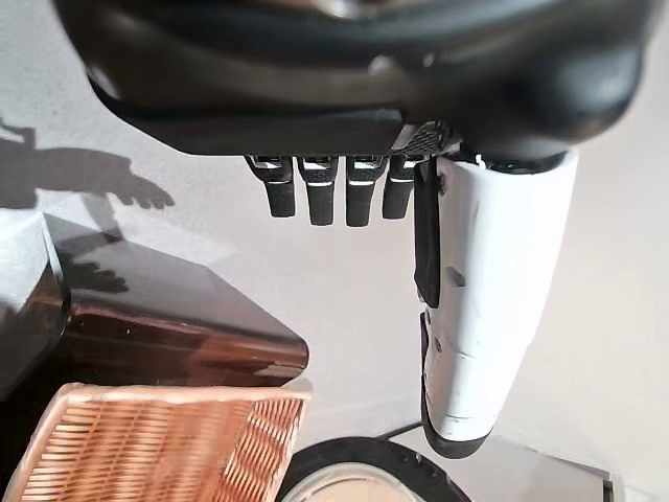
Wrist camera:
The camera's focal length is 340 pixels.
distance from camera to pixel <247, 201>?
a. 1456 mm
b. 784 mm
b. 784 mm
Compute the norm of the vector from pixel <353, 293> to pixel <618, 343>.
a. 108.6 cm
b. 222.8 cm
a. 108.6 cm
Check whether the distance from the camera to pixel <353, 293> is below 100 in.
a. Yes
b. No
a. Yes
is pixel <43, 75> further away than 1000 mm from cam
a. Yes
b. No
b. No
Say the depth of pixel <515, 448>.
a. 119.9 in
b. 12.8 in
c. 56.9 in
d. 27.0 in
c. 56.9 in
